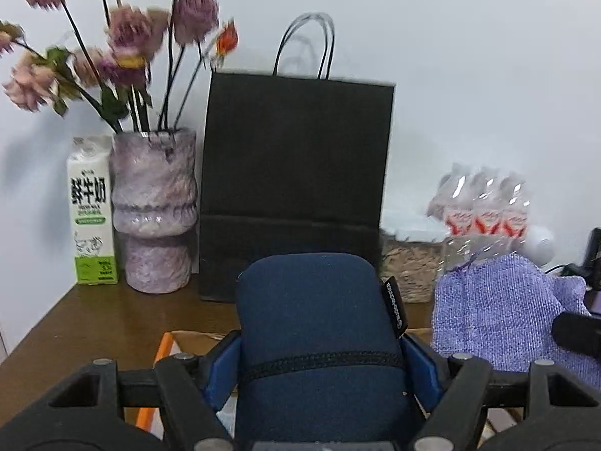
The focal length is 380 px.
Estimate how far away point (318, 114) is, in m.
0.491
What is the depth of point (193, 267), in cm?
59.5
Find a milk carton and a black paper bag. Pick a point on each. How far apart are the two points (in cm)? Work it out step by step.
Milk carton: pixel (89, 162), depth ≈ 48.0 cm
Black paper bag: pixel (295, 150), depth ≈ 50.4 cm
Offset across the image ≈ 31.9 cm
Depth offset = 50.4 - 48.0 = 2.4 cm
Distance = √(offset across the image² + depth offset²) = √(31.9² + 2.4²) = 32.0 cm
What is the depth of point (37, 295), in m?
0.637
